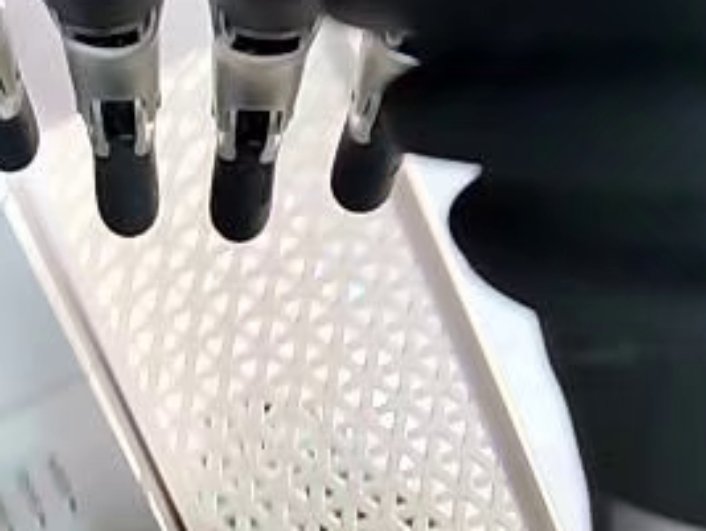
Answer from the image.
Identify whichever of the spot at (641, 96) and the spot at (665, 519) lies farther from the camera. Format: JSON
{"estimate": "spot at (665, 519)"}
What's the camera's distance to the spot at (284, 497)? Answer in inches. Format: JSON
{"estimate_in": 13.6}
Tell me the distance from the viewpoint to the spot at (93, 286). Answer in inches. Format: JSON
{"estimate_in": 13.4}
